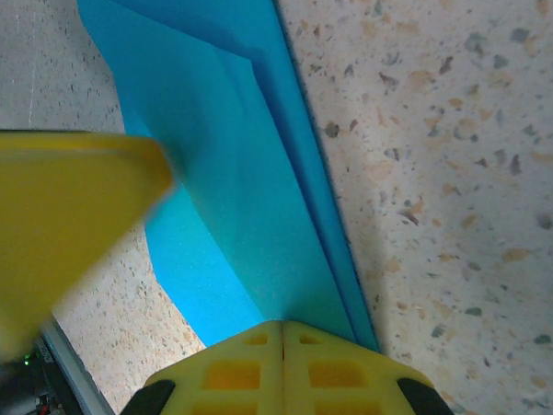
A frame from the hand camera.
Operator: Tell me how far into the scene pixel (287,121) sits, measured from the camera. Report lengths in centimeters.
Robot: 8 centimeters
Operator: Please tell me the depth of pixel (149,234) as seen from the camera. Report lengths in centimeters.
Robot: 14 centimeters
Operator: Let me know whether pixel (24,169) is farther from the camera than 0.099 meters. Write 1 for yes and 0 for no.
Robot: 0
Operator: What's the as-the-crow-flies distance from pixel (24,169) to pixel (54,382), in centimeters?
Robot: 35 centimeters
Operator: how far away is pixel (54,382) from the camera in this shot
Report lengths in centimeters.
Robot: 33 centimeters
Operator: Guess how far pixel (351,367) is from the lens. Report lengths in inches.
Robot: 3 inches
